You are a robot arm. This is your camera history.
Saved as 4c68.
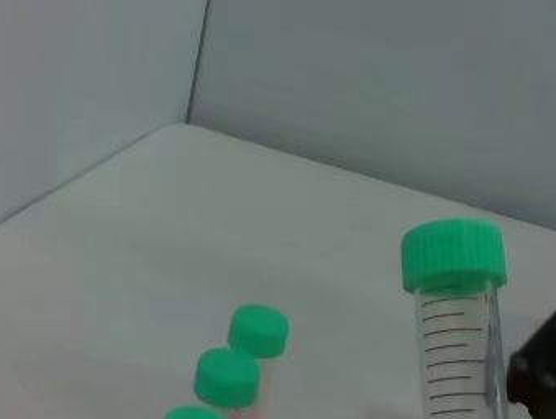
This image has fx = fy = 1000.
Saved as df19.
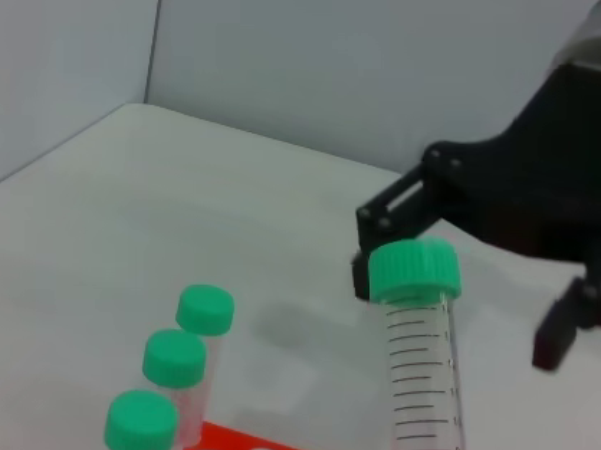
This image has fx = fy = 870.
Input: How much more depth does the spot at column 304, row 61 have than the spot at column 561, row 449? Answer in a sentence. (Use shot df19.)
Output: The spot at column 304, row 61 is farther from the camera than the spot at column 561, row 449 by 0.321 m.
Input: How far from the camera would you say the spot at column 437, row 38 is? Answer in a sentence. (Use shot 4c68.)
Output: From the lens, the spot at column 437, row 38 is about 0.821 m away.
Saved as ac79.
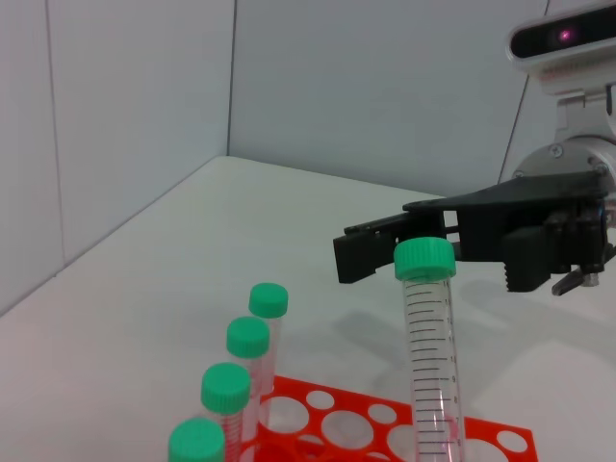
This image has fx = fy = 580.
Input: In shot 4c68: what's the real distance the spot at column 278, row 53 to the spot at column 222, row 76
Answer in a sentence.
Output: Going straight from the spot at column 278, row 53 to the spot at column 222, row 76 covers 0.056 m.
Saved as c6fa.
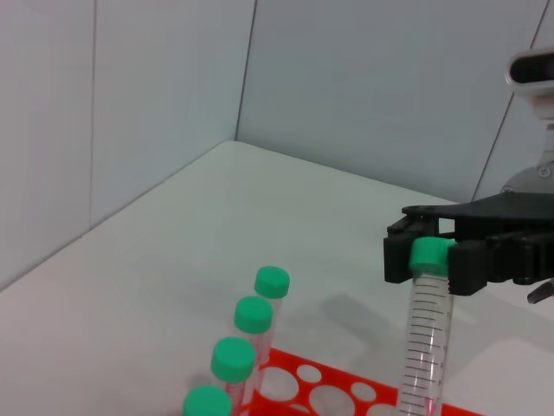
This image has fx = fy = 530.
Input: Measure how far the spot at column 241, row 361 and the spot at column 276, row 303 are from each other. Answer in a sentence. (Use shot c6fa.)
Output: Taking depth into account, the spot at column 241, row 361 and the spot at column 276, row 303 are 0.071 m apart.
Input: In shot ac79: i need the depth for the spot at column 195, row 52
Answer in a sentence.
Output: From the lens, the spot at column 195, row 52 is about 0.679 m away.
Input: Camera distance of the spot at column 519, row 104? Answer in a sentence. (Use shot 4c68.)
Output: The camera depth at the spot at column 519, row 104 is 0.823 m.
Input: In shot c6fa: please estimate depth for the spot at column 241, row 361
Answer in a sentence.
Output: The camera's distance to the spot at column 241, row 361 comes out to 0.249 m.
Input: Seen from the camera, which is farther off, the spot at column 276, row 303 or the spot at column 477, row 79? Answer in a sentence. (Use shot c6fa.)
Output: Checking the spot at column 276, row 303 against the spot at column 477, row 79, the farther from the camera turns out to be the spot at column 477, row 79.
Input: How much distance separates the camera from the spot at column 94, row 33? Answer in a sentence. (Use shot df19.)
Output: The range from the camera to the spot at column 94, row 33 is 0.695 m.
